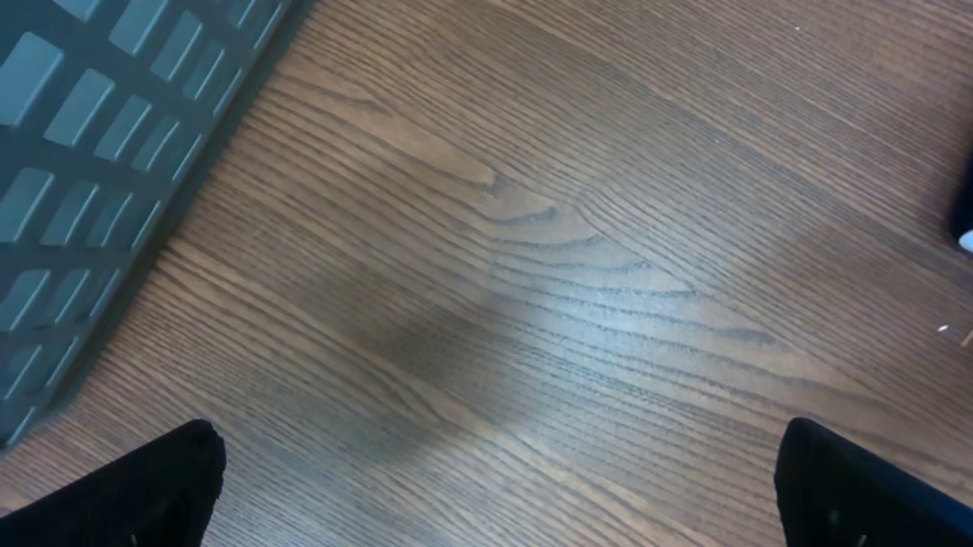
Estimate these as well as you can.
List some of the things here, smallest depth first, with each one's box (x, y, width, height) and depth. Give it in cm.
black object: [0, 421, 225, 126]; 7.3 cm
black object: [775, 418, 198, 129]; 7.9 cm
black object: [0, 0, 313, 450]; 17.4 cm

